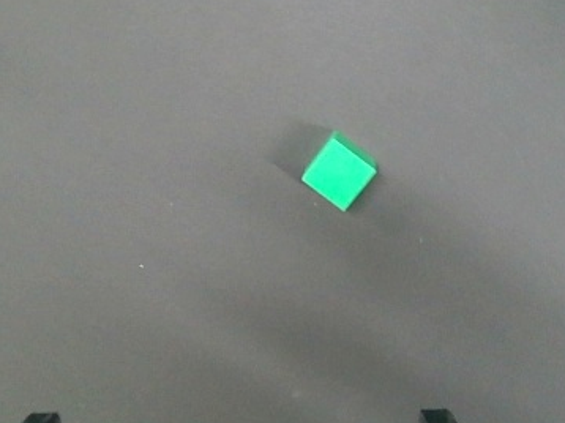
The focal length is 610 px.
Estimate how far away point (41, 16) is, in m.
0.427
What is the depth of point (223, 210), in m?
0.452
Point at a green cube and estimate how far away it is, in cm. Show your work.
Location: (341, 169)
Edge pixels: (322, 196), (359, 147)
Apparent size = sqrt((359 - 322)**2 + (196 - 147)**2) = 61 px
Real size ~ 4.2 cm
Distance = focal length * real size / apparent size = 610 * 4.2 / 61 = 42.0 cm
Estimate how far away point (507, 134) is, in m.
0.414
